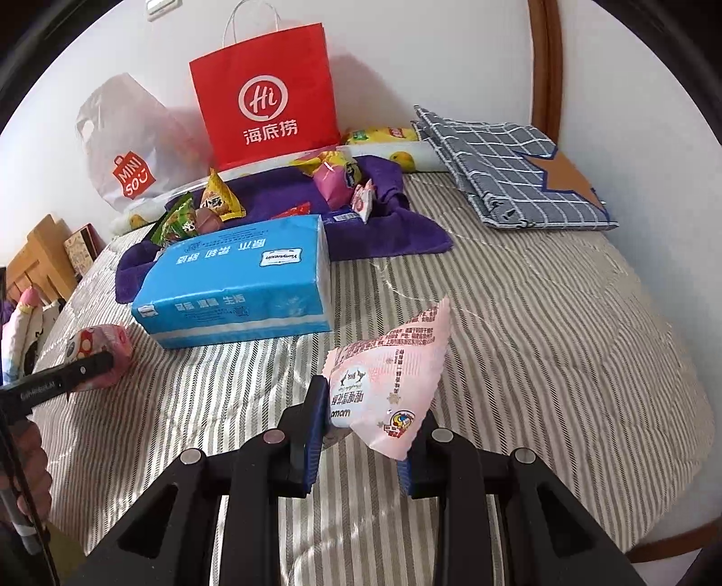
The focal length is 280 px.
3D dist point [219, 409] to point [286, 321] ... 7.9 centimeters
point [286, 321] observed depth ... 18.6 centimeters
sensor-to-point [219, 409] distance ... 16.5 centimeters
